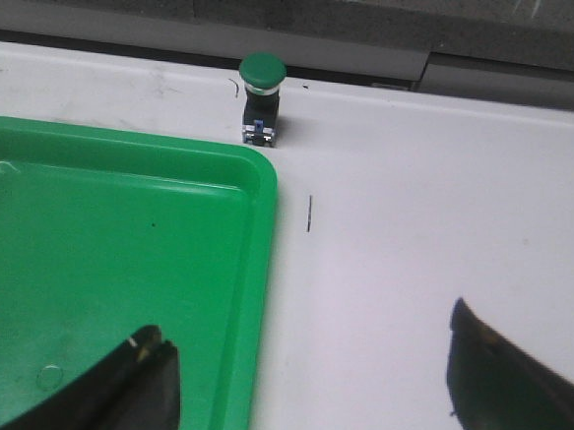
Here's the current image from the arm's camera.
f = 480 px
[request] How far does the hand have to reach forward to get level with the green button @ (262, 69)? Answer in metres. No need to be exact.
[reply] 0.31 metres
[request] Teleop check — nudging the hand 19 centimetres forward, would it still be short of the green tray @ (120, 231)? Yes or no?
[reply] yes
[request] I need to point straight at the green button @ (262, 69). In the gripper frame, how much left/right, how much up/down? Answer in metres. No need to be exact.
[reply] left 0.04 metres, up 0.05 metres
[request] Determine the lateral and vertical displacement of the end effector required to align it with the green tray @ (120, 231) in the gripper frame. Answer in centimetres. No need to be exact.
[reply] left 15 centimetres, down 7 centimetres
